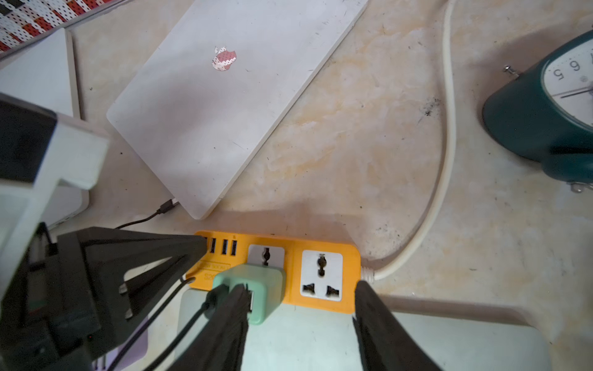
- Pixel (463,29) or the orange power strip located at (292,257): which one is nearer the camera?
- the orange power strip located at (292,257)
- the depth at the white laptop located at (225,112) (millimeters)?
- approx. 242 mm
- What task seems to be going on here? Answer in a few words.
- Plugging in or unplugging a charger
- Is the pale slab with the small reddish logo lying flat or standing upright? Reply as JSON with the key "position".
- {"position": "lying flat"}
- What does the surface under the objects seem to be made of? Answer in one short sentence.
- It looks like marble or a similar patterned stone.
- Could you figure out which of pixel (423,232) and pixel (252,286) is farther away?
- pixel (423,232)
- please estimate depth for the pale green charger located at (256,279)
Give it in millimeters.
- approx. 139 mm
